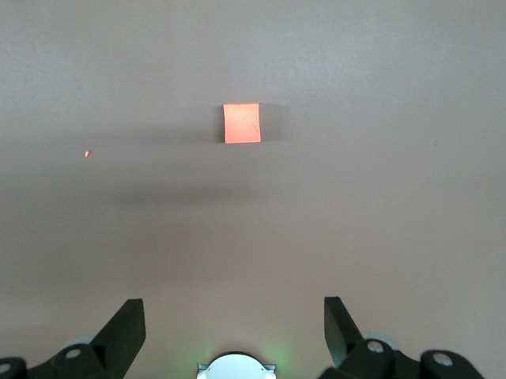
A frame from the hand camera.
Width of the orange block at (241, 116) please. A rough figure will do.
0.06 m.
